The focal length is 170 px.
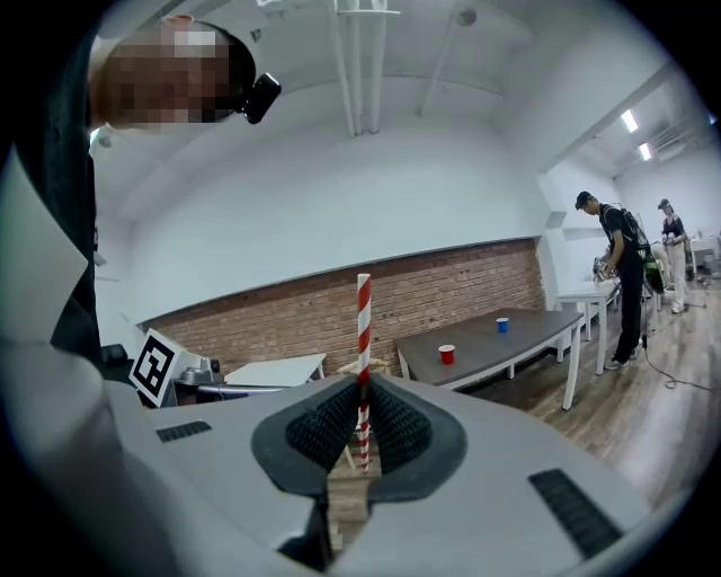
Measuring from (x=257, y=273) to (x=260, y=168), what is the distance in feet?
3.790

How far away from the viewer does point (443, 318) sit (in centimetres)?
148.6

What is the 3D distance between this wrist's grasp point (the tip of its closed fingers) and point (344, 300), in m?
1.409

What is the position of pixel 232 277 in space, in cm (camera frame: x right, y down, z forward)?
(-123.7, -11.7, 139.7)

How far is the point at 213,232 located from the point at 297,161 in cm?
115.4

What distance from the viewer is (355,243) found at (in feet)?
4.560

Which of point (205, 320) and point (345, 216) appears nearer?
point (345, 216)

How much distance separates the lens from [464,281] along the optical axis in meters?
1.506

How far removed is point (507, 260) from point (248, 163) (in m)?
3.056

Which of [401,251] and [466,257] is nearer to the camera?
[401,251]

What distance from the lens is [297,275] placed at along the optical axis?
1.383 metres

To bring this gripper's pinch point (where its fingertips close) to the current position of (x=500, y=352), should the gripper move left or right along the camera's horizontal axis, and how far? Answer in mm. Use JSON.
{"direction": "right", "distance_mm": 721}

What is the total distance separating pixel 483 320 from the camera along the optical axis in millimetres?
1301

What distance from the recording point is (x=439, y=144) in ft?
4.750

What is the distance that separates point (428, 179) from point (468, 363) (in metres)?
1.594

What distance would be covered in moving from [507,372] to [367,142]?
9.648 ft

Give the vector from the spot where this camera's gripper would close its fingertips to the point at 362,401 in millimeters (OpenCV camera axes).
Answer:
(7, 21, -5)

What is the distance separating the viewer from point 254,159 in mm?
1440

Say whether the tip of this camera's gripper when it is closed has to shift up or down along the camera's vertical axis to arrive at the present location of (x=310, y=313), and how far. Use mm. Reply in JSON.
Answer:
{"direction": "down", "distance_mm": 163}

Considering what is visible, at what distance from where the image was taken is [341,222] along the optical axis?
1.400 metres

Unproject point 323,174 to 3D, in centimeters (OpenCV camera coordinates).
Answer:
(-36.9, -110.6, 142.4)

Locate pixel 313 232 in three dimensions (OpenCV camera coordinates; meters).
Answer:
(-0.420, -0.494, 1.398)

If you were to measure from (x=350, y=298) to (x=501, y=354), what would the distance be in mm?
1174

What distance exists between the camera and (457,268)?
151.2 cm
